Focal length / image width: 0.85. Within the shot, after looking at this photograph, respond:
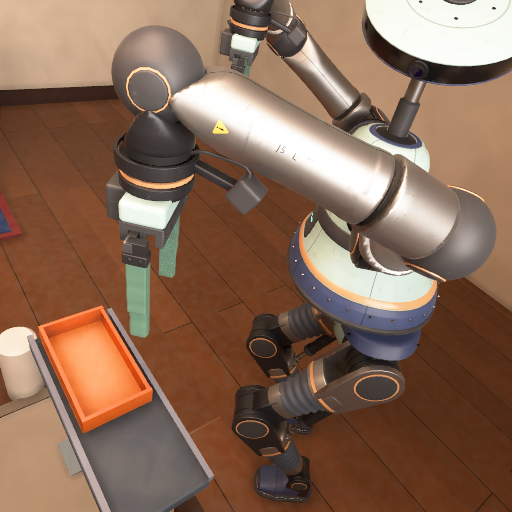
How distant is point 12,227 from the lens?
2.163m

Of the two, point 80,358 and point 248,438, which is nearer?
point 80,358

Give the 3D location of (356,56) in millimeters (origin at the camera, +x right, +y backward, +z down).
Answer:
(643, -2819, -1276)

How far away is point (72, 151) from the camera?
2858mm

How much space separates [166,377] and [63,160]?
5.647ft

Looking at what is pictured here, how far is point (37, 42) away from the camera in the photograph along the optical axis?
3.068 m

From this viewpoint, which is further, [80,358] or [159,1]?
[159,1]

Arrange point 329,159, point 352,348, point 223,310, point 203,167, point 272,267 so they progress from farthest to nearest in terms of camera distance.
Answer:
point 272,267 > point 223,310 > point 352,348 > point 203,167 > point 329,159

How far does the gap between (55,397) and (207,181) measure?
7.985ft

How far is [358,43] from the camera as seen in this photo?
2.782 metres

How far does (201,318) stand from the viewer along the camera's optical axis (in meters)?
1.978

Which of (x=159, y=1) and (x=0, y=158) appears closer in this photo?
(x=0, y=158)

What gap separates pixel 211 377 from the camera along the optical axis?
1752 mm

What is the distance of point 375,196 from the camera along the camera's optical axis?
34.0 centimetres

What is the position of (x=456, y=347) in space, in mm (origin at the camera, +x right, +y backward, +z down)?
(979, -2152, 447)

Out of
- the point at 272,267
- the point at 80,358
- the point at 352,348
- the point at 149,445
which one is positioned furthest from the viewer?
the point at 272,267

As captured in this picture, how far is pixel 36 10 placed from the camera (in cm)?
295.1

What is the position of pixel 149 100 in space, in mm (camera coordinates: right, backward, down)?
(-73, -304, -107)

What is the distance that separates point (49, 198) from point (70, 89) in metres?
1.349

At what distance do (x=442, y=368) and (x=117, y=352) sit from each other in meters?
1.792

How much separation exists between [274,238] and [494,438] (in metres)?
1.427

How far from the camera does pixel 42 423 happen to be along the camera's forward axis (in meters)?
1.463

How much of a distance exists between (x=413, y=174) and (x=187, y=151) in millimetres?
179
